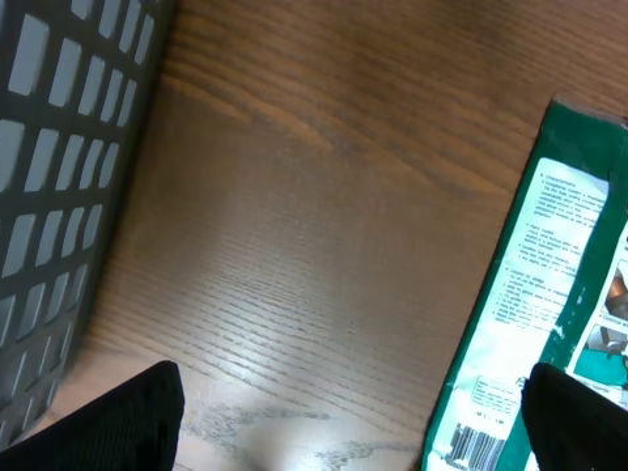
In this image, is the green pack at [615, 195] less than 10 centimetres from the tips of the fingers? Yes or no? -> No
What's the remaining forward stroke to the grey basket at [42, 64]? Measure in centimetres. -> Approx. 9.3 centimetres
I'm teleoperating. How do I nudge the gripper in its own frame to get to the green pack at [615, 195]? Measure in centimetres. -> Right 18.3 centimetres, then down 3.1 centimetres, then forward 20.4 centimetres
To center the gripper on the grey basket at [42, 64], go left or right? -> Left
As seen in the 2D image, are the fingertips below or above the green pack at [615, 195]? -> Below
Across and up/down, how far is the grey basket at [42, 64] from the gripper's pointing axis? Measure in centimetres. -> Left 11.1 centimetres, then up 6.1 centimetres
